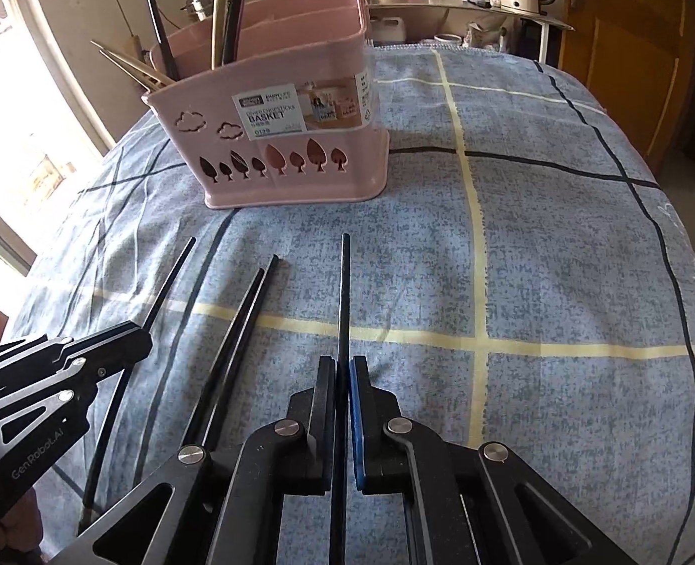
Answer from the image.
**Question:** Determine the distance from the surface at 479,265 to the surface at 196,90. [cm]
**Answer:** 19.3 cm

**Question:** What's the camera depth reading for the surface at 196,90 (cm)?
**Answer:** 14.0 cm

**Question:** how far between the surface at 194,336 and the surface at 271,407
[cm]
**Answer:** 6.7 cm

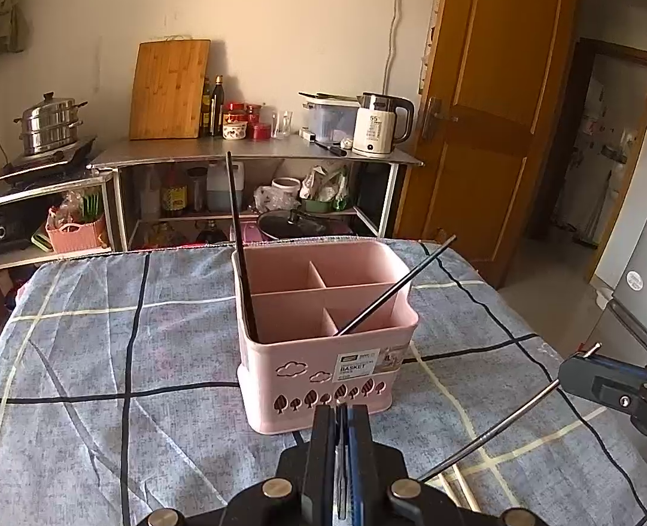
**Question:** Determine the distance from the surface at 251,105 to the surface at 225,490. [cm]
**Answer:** 157.0 cm

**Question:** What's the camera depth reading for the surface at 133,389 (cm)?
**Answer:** 33.0 cm

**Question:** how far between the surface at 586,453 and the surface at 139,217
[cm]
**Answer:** 163.9 cm

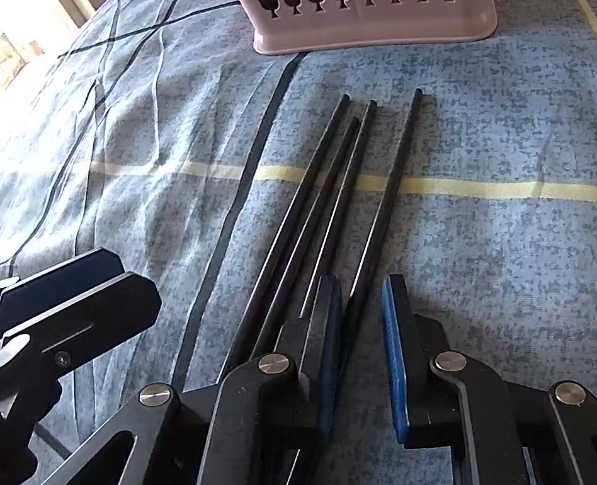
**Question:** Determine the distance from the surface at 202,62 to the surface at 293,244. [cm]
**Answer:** 15.3 cm

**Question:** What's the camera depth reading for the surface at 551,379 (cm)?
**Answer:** 9.6 cm

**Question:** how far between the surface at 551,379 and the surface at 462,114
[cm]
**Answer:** 11.2 cm

